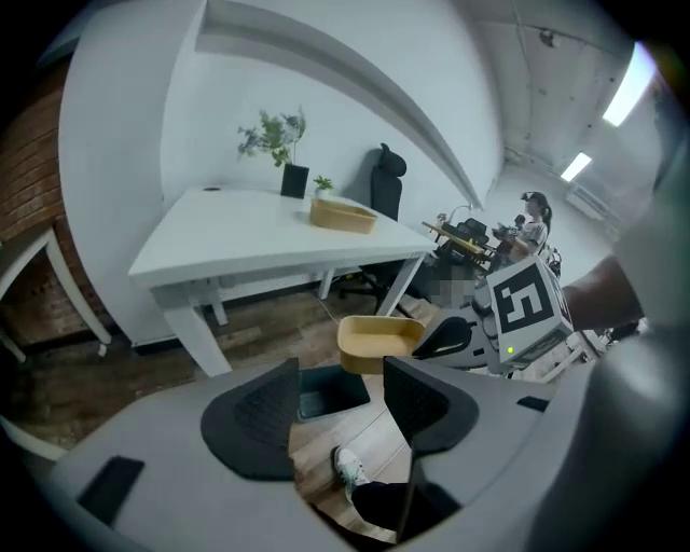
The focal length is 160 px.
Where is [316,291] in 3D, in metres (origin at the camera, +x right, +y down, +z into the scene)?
(-0.236, 0.128, 1.352)

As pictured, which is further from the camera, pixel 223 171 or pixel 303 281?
pixel 303 281

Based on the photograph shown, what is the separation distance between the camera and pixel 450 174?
5.534 feet

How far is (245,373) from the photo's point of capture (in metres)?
0.066

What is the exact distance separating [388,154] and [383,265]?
72.4cm

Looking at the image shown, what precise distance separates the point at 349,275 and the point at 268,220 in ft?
4.258

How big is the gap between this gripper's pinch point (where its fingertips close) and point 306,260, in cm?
17.5

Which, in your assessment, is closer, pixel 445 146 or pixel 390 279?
pixel 390 279

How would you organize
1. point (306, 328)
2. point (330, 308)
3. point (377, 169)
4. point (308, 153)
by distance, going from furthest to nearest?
point (330, 308) > point (306, 328) > point (377, 169) > point (308, 153)

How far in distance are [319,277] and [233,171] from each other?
0.952 metres

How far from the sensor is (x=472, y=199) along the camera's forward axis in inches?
111.31

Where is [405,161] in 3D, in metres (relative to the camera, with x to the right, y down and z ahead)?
(0.505, -0.952, 1.133)

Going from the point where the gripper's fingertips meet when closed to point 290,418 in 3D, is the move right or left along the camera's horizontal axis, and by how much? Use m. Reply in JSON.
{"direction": "left", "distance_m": 0.041}

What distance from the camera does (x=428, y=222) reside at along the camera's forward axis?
2007mm

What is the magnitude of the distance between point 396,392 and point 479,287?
158mm

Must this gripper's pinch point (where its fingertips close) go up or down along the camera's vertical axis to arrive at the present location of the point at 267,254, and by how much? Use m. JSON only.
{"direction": "up", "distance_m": 0.082}

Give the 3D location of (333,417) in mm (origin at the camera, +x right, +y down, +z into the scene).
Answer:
(-52, 676, 634)

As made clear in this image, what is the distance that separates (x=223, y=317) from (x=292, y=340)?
1.445ft

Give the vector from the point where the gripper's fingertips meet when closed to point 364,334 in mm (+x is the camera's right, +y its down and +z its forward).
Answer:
(33, 64, 205)

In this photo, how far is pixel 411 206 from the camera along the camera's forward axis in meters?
1.540

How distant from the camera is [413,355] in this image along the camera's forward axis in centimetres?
22.0

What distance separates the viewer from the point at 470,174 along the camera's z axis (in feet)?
5.714

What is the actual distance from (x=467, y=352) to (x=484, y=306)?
6.0 centimetres

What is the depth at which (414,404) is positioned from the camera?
63mm

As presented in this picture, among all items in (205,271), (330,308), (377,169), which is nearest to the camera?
(205,271)

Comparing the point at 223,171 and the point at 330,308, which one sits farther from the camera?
the point at 330,308

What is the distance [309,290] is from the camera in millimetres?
1344
